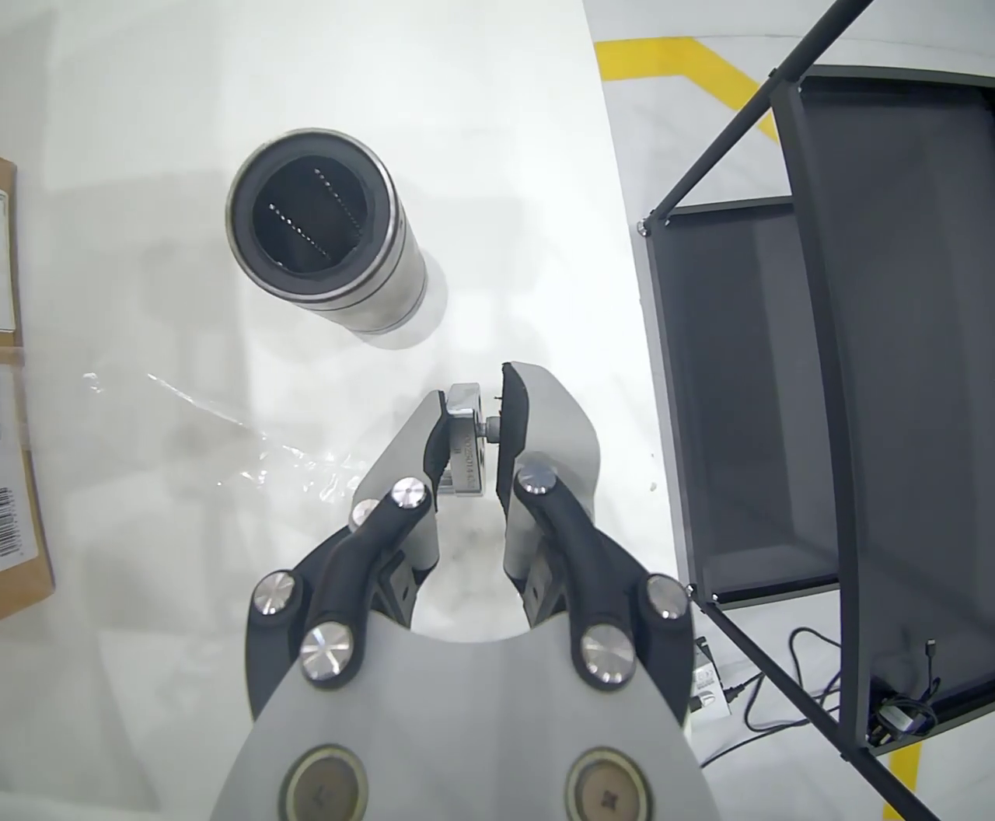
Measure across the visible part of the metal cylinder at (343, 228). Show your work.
Real size ≈ 4.9 cm
Opposite edges: (242, 269), (401, 206)
Apparent size = sqrt((401 - 242)^2 + (269 - 206)^2) = 171 px
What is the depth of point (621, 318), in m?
0.172
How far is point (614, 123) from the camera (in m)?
0.771
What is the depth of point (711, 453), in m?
0.715
